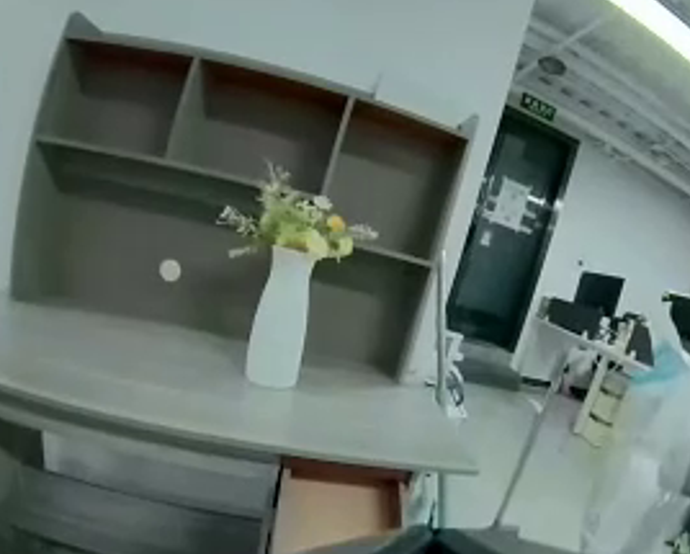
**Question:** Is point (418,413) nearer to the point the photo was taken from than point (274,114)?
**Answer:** Yes

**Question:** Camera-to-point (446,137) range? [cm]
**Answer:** ~79.7 centimeters

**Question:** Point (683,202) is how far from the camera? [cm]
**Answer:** ~339.2 centimeters

